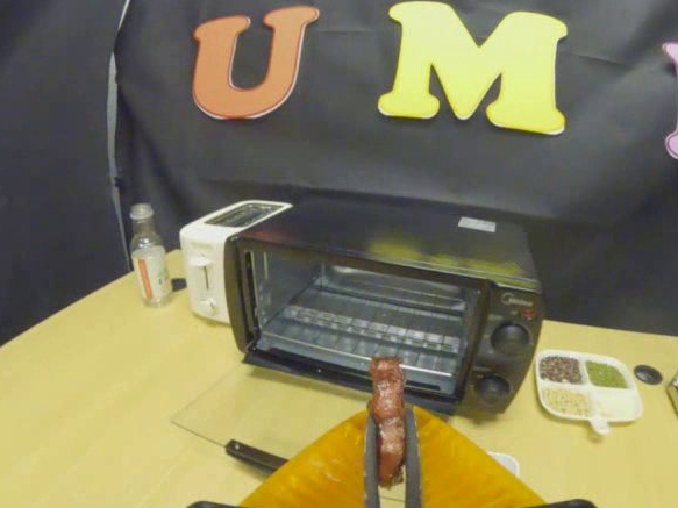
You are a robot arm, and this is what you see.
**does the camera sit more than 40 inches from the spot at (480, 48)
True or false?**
False.

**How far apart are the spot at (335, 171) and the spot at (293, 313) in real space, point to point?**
It comes to 14.9 inches.

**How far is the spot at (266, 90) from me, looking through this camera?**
Its depth is about 29.4 inches.

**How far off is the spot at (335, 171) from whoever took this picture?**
30.0 inches, roughly.

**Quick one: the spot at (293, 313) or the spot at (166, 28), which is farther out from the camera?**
It's the spot at (166, 28).

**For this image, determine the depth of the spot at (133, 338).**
The camera is 20.8 inches from the spot at (133, 338).

